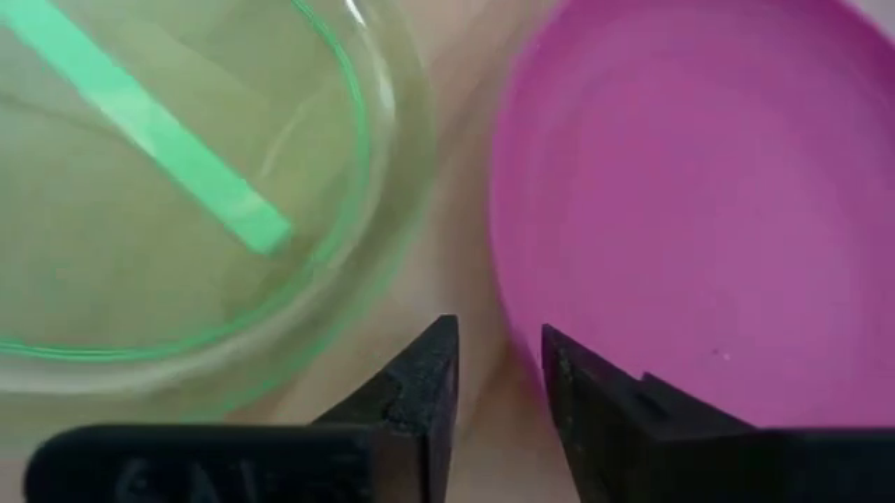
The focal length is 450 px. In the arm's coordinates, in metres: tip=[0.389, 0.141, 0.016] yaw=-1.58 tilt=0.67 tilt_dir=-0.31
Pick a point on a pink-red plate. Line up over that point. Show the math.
Pink-red plate: at (694, 175)
Where the gripper would land: (468, 337)
Offset right in the image ~ 0.077 m
Offset up in the image ~ 0.055 m
Image right, in the arm's axes = (cos(yaw), sin(yaw)) = (cos(-1.58), sin(-1.58)) = (-0.009, -1.000)
Image up, in the arm's axes = (-sin(yaw), cos(yaw)) = (1.000, -0.009)
Move = offset right * image right + offset up * image up = 0.077 * (-0.009, -1.000) + 0.055 * (1.000, -0.009) = (0.054, -0.077) m
Target = tip + move = (0.389, 0.141) + (0.054, -0.077) = (0.443, 0.064) m
Distance to move = sqrt(0.054**2 + (-0.077)**2) = 0.094 m
Lined up to begin with (within 0.02 m)? 0.094 >= 0.02, so no
